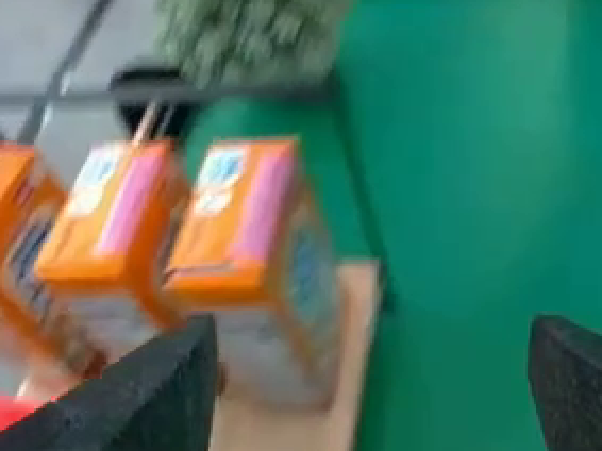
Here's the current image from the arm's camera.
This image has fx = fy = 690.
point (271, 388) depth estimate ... 328 mm
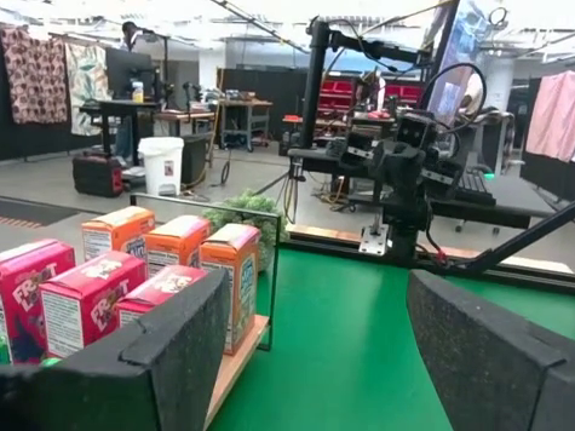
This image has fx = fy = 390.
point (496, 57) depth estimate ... 5221 mm
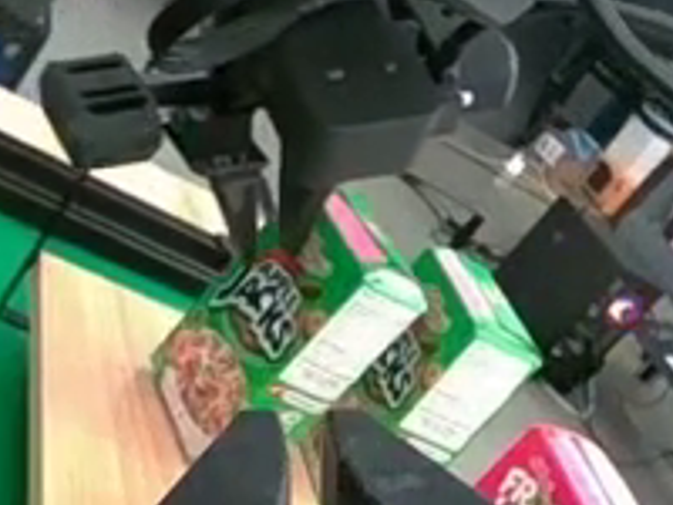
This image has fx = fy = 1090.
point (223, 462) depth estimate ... 91 mm
